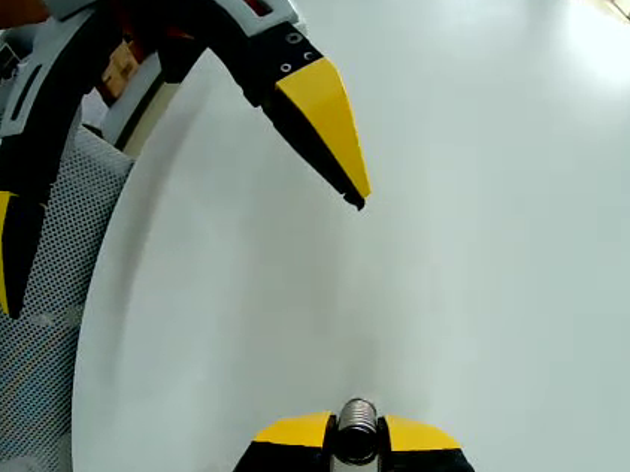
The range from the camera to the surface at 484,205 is one hundred sixty-eight millimetres.
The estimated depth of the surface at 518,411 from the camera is one hundred twenty-one millimetres.
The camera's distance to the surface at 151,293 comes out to one hundred seventy-eight millimetres.
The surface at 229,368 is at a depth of one hundred fifty-four millimetres.
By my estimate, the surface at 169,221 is one hundred ninety-six millimetres from the camera.
